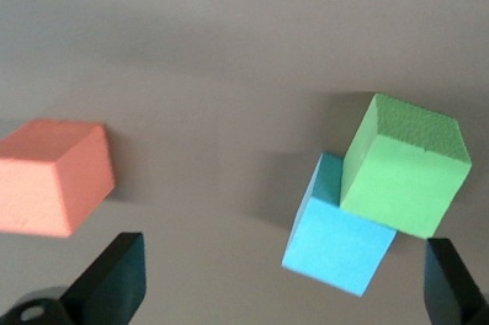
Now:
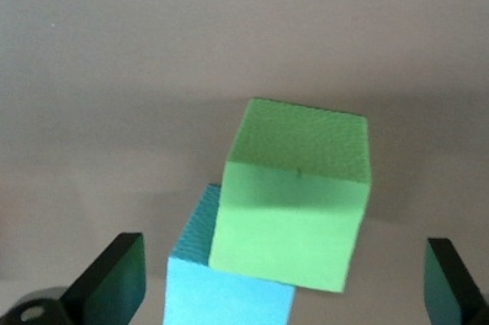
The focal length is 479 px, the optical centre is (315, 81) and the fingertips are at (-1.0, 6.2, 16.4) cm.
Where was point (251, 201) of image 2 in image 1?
[386, 164]
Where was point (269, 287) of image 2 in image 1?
[378, 229]
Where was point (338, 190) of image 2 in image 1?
[450, 165]
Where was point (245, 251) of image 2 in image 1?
[369, 200]
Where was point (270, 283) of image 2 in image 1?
[380, 226]
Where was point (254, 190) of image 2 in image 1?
[391, 157]
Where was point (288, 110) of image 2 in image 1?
[404, 105]
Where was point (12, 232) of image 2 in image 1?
[155, 165]
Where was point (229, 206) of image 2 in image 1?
[370, 166]
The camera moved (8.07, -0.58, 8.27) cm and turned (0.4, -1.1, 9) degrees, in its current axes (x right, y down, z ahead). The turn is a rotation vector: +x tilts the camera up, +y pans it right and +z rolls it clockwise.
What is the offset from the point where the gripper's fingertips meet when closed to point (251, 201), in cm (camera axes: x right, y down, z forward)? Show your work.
Same point in image 1: (386, 164)
Lens distortion: small
With the camera's turn undone = (386, 164) rotated by (-0.4, 1.1, -9) degrees = (408, 155)
Disparity in x = 408 − 251 = 157 px
Pixels from centre = 408 − 315 = 93 px
Depth = (focal length × move right − pixels from centre × move ahead) / disparity = (479 × 8.07 − 93 × 8.27) / 157 = (3865.53 − 769.11) / 157 = 3096.42 / 157 = 19.7 cm
Right of the camera = (x − centre x) × depth / focal length = (251 − 315) × 19.7 / 479 = -2.6 cm
Down from the camera = (y − centre y) × depth / focal length = (201 − 81) × 19.7 / 479 = 4.9 cm
Offset = (right, down, depth) − fingertips = (-2.6, 4.9, 19.7) − (-1.0, 6.2, 16.4) = (-1.6, -1.3, 3.3) cm
Between the fingers? no
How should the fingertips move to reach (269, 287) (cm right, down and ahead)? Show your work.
Same point in image 1: (378, 229)
Lens distortion: small
With the camera's turn undone = (378, 229) rotated by (-0.4, 1.1, -9) degrees = (410, 221)
Disparity in x = 410 − 269 = 141 px
Pixels from centre = 410 − 315 = 95 px
Depth = (focal length × move right − pixels from centre × move ahead) / disparity = (479 × 8.07 − 95 × 8.27) / 141 = (3865.53 − 785.65) / 141 = 3079.88 / 141 = 21.8 cm
Right of the camera = (x − centre x) × depth / focal length = (269 − 315) × 21.8 / 479 = -2.1 cm
Down from the camera = (y − centre y) × depth / focal length = (287 − 81) × 21.8 / 479 = 9.4 cm
Offset = (right, down, depth) − fingertips = (-2.1, 9.4, 21.8) − (-1.0, 6.2, 16.4) = (-1.1, 3.2, 5.4) cm
Between the fingers? no
